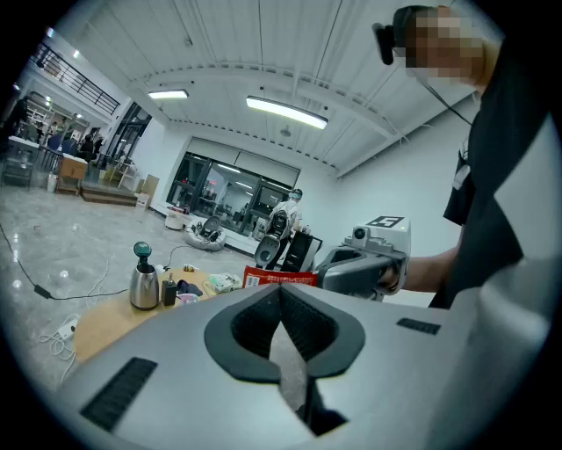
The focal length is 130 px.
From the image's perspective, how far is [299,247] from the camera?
2.87 meters

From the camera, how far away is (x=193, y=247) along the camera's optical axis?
2.35 meters

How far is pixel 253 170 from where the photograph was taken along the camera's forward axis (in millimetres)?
3347

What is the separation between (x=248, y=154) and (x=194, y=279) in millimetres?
3362

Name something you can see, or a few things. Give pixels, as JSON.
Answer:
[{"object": "red tea bag", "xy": [279, 280]}]

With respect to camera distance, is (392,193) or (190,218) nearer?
(392,193)

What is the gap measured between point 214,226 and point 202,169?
5.893ft

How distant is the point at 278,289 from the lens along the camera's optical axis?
0.328ft

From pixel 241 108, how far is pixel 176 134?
2.63m

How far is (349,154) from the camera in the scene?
2397mm

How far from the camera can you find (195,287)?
73.9 cm

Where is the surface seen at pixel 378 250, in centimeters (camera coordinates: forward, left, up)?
(15.7, -13.6, -3.9)

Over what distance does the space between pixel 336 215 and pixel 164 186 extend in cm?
476.3

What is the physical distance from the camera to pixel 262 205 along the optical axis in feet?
11.52

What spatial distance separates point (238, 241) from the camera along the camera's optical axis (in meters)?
3.23

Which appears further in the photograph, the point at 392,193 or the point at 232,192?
the point at 232,192

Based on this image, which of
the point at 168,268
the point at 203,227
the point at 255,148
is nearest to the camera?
the point at 168,268

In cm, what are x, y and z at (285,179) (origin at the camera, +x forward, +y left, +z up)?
(337.3, -14.8, 113.4)
